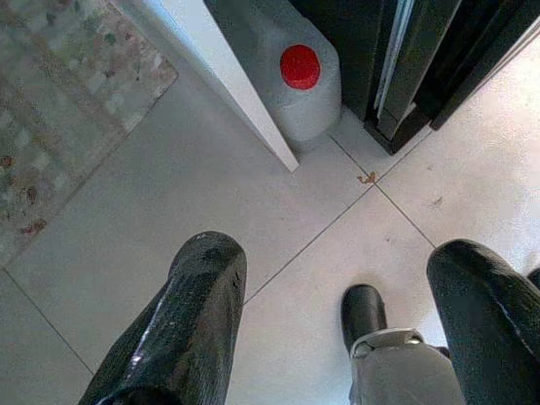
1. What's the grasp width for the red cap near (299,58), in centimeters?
4.4 cm.
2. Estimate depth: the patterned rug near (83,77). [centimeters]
70.7 cm.
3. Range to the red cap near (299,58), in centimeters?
43.9 cm.
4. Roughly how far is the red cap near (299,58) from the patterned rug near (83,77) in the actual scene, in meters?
0.493 m.
